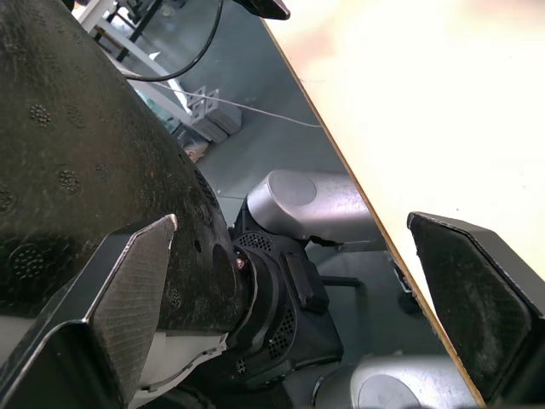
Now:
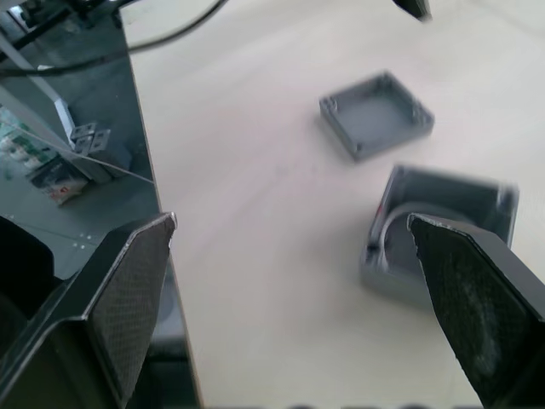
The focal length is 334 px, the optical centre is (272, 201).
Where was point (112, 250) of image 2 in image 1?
on the gripper
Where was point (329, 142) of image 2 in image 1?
out of view
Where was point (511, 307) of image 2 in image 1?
on the gripper
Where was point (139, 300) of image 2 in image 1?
on the gripper
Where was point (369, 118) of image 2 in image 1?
out of view
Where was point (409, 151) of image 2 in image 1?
out of view
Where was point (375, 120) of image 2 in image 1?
out of view
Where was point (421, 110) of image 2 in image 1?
out of view
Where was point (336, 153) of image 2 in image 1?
out of view
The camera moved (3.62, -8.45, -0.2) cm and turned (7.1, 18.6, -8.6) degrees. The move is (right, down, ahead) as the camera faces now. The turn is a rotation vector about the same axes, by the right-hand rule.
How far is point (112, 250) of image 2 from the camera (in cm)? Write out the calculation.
Same point in image 1: it moves with the camera, so can't triangulate
Depth by eye ~ 7.0 cm
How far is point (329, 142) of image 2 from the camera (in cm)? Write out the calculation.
Same point in image 1: out of view, so can't triangulate
Depth by eye ~ 29.9 cm
